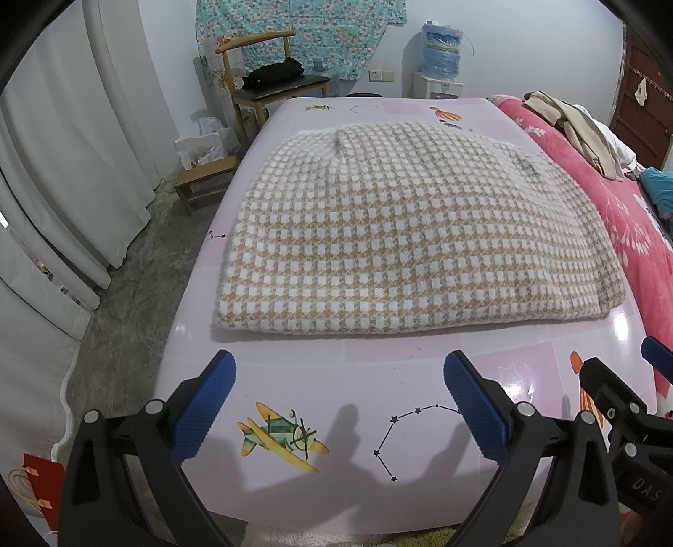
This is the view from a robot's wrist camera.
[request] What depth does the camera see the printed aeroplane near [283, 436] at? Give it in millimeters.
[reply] 152
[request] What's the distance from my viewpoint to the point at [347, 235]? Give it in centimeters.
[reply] 21.3
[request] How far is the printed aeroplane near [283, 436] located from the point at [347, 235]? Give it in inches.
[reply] 6.4
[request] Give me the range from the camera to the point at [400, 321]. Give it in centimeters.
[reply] 17.6
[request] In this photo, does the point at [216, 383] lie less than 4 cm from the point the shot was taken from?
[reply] no
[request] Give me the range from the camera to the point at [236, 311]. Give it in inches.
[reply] 7.2
